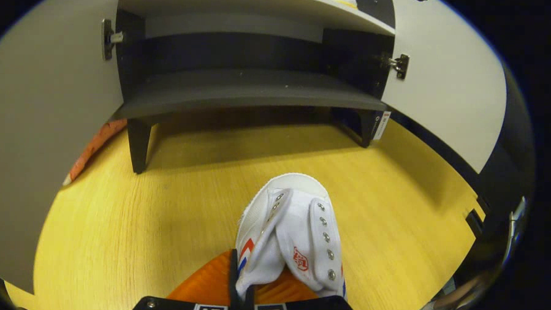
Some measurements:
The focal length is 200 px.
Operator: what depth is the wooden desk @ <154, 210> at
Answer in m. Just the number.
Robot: 0.204
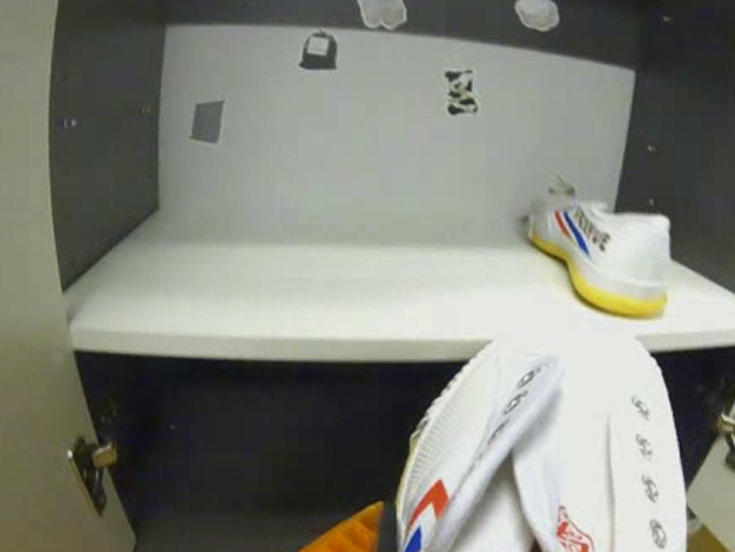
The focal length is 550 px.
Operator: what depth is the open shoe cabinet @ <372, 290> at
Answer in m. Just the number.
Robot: 0.341
